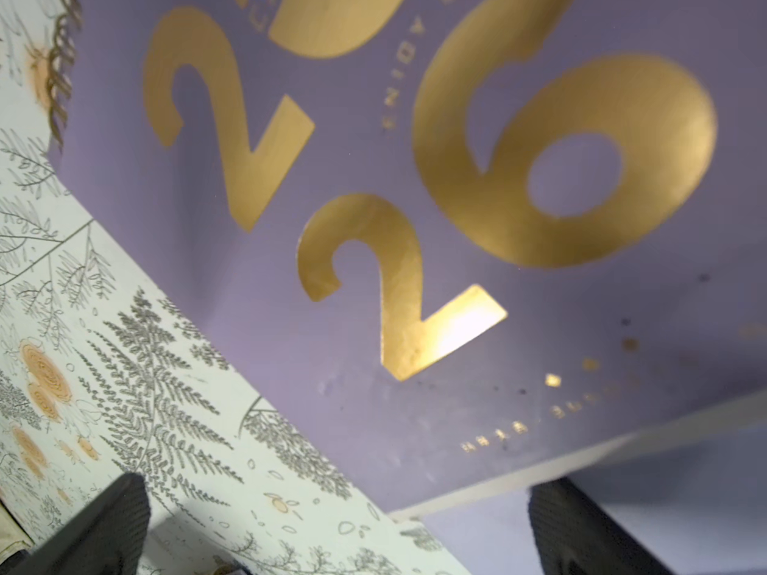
sideways move needed to align with the gold spiral binding at (x=62, y=56)? Round it. Spell it out.

Left eight centimetres.

Teleop question: on the wrist feed, do I drive up or down to aim at the gold spiral binding at (x=62, y=56)?

Up.

